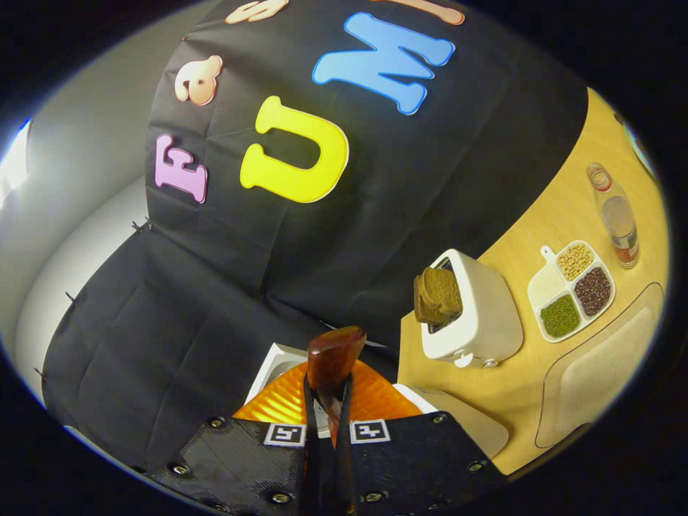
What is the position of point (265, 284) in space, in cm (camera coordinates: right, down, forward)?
(-32.2, 12.6, 91.3)

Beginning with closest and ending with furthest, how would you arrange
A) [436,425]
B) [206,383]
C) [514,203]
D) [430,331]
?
[436,425], [430,331], [514,203], [206,383]

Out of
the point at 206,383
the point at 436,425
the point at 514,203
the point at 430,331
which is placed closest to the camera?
the point at 436,425

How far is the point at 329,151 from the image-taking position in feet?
1.82

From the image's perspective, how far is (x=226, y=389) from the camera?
2.335ft

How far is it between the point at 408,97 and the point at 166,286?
1215 mm

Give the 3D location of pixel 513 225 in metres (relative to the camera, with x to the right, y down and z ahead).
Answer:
(0.438, -0.096, 0.474)

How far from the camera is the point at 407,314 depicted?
81.2 centimetres

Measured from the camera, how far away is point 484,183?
0.49 meters

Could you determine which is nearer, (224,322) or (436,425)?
(436,425)

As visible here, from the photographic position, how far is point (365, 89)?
41.6cm

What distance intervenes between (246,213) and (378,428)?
2.555 ft

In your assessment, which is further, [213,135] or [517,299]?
[213,135]

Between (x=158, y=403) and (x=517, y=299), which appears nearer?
(x=517, y=299)

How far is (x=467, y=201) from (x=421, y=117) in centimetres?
26.6

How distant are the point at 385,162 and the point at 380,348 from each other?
809mm

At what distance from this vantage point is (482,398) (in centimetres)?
31.2

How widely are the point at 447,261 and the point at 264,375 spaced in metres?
0.41

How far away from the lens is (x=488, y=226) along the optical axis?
555 mm

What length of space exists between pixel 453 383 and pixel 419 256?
419 millimetres

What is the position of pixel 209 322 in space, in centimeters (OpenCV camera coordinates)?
(-58.4, 32.4, 86.0)

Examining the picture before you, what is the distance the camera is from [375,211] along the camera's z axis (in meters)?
0.63

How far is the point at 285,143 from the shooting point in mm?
565
